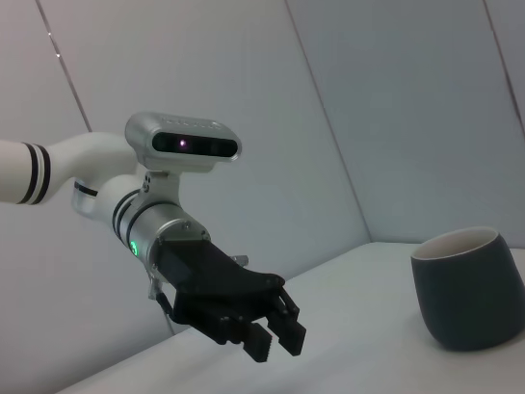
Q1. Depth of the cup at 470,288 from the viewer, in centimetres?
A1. 49.8

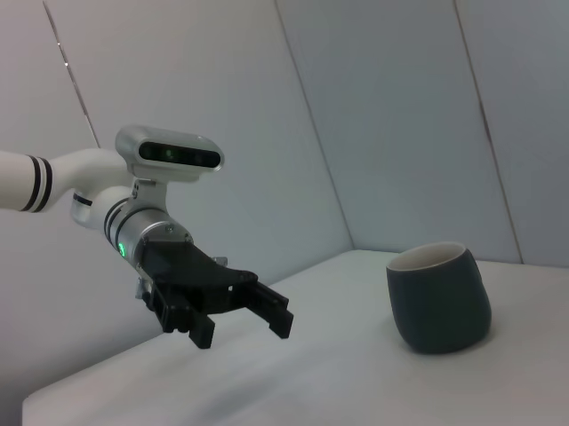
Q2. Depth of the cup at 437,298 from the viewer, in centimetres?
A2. 50.3

